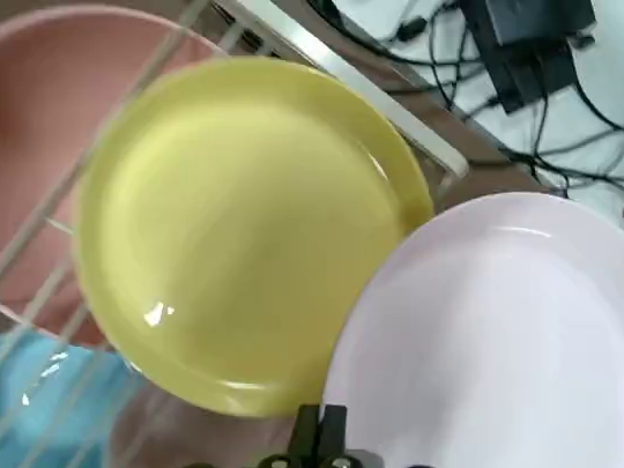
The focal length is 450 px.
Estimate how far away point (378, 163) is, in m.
0.254
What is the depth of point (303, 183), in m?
0.248
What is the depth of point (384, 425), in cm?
18.1
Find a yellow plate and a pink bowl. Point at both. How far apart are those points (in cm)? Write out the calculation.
Yellow plate: pixel (246, 195), depth ~ 23.9 cm
Pink bowl: pixel (57, 68), depth ~ 27.3 cm
Difference across the image ~ 15.1 cm
Depth difference = 27.3 - 23.9 = 3.4 cm
Distance = sqrt(difference across the image**2 + depth difference**2) = sqrt(15.1**2 + 3.4**2) = 15.5 cm
